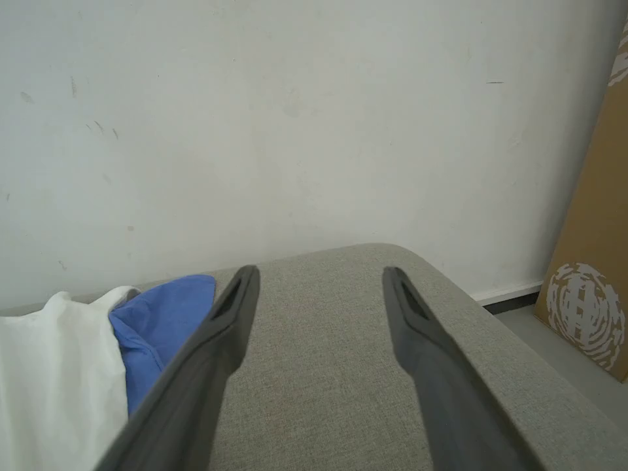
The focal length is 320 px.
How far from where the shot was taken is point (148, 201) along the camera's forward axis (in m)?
0.52

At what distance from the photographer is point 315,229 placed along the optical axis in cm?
61.0

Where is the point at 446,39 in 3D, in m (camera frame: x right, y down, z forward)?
(0.217, -0.322, 0.515)

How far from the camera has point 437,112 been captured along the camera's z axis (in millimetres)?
565

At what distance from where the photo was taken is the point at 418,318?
0.285ft

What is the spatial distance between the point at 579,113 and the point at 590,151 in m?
0.09

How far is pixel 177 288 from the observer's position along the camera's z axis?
401 millimetres

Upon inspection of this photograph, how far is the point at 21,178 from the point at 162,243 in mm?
210

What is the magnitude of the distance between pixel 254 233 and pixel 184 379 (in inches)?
20.68

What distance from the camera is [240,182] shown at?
0.54m

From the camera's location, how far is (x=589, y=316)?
661 millimetres

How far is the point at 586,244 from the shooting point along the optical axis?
0.64 meters

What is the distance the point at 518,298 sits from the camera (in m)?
0.82

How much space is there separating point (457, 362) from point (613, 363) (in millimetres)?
834

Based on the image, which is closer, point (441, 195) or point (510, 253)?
point (441, 195)

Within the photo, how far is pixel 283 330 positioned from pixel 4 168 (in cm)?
46.4

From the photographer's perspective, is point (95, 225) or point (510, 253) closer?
point (95, 225)

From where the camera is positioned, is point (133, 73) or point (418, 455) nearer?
point (418, 455)

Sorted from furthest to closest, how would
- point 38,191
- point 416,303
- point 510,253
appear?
point 510,253, point 38,191, point 416,303

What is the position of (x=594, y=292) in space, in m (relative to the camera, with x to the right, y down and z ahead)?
(0.583, 0.118, 0.642)

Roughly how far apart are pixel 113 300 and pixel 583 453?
43.8 cm

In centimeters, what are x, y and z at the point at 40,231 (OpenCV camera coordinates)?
(-42.3, -0.6, 49.5)

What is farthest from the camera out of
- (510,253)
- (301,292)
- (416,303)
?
(510,253)
